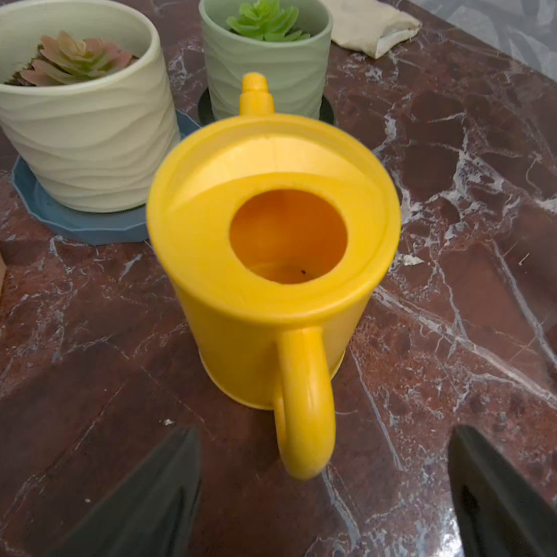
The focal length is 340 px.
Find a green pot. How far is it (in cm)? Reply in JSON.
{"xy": [291, 65], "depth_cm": 25.1}
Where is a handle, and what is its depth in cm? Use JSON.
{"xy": [304, 393], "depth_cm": 10.5}
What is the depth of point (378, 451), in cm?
19.5
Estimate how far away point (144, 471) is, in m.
0.07
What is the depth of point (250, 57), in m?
0.24
